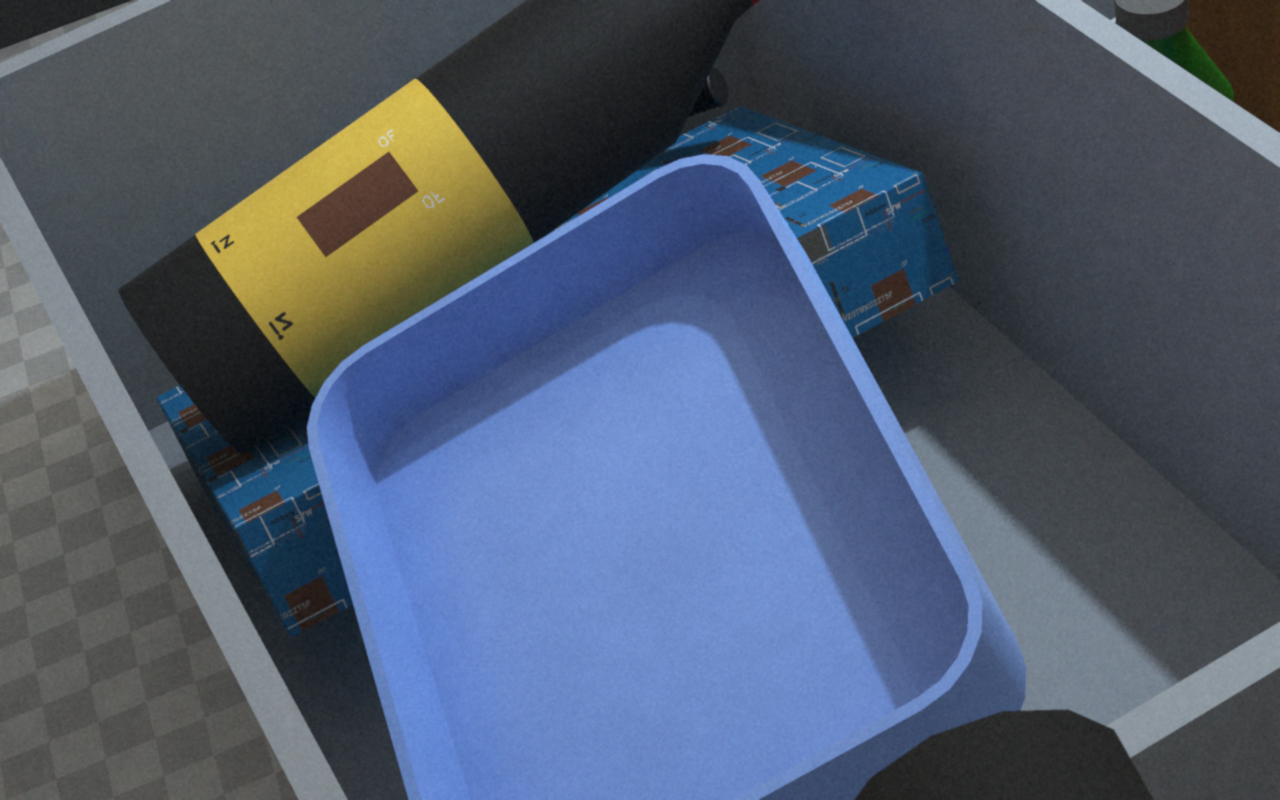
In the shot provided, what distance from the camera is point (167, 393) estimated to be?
1023 millimetres

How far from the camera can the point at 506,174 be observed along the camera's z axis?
2.887ft

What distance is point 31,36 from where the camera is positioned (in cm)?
140.7

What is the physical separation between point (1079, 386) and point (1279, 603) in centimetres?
14.5

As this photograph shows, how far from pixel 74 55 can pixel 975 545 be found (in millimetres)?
458

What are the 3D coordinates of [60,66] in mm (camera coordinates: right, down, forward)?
(-262, -151, 954)

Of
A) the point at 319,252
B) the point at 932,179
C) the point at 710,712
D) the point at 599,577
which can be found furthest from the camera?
the point at 932,179

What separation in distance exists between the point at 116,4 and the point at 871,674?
0.897m

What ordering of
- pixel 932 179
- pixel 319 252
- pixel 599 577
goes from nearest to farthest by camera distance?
pixel 599 577 → pixel 319 252 → pixel 932 179

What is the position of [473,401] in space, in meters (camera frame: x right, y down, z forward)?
(-0.068, 0.001, 0.857)

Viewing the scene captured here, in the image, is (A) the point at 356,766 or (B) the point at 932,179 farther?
(B) the point at 932,179

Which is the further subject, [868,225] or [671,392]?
[868,225]

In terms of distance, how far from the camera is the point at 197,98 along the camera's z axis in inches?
39.20

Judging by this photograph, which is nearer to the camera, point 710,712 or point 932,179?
point 710,712

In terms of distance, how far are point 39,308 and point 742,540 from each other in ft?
1.889

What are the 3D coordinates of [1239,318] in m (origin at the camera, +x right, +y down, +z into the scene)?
(0.226, -0.031, 0.798)

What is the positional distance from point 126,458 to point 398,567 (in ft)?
0.425

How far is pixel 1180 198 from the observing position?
31.29 inches

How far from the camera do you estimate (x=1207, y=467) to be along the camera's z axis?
88.1 cm

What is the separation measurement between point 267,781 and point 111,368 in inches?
8.73

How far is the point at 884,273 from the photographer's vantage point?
3.050 ft

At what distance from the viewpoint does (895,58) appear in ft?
3.178

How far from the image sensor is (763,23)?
109.8 cm
